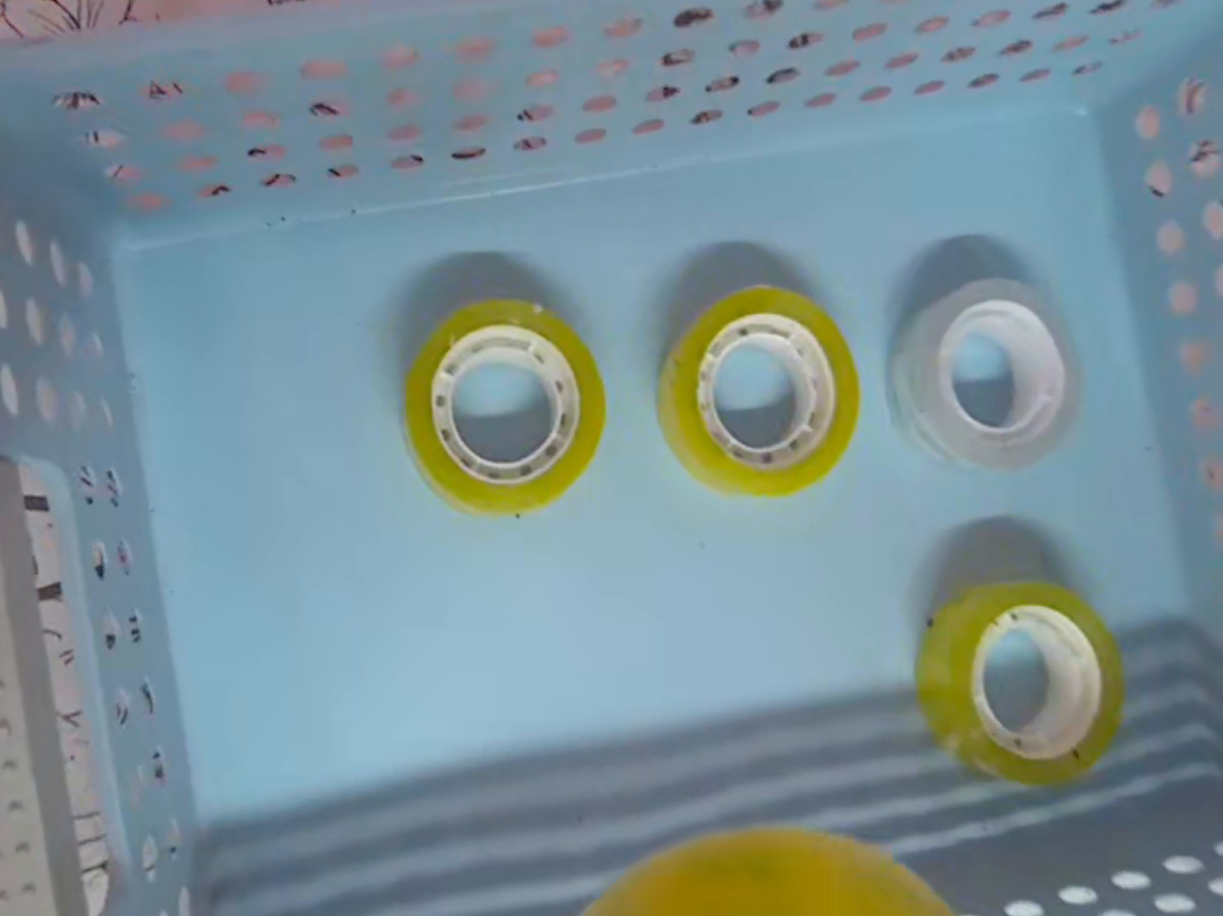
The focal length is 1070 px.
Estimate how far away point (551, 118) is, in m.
0.245
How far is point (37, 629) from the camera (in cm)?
18.8
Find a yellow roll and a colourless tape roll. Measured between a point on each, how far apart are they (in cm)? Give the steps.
Yellow roll: at (1049, 753), depth ≈ 26.7 cm
Colourless tape roll: at (1006, 316), depth ≈ 27.8 cm
Difference across the image ≈ 10.4 cm
Depth difference = 27.8 - 26.7 = 1.1 cm
Straight-line distance = √(difference across the image² + depth difference²) = √(10.4² + 1.1²) = 10.5 cm
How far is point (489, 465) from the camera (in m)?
0.257
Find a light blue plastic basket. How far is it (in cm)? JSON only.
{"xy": [413, 707], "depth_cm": 26.4}
